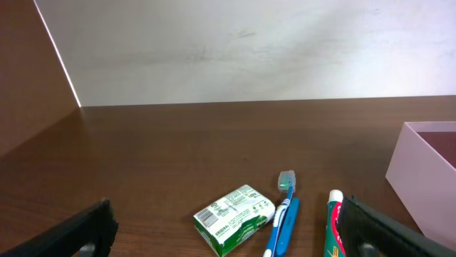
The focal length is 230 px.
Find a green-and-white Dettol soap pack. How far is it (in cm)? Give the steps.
Pixel: (230, 220)
Edge pixels: (221, 198), (249, 235)
Size in pixels = √((249 − 221)² + (235 − 198)²) = 46 px
Physical size ≈ 5.4 cm
Distance = focal length × physical size ÷ size in pixels = 230 × 5.4 ÷ 46 = 27.0 cm
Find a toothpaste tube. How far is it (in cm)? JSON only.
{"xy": [335, 202], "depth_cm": 28.1}
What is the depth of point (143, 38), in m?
0.588
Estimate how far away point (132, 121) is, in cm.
58.8
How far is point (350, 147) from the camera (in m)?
0.410
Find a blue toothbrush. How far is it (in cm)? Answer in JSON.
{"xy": [287, 178], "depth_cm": 33.3}
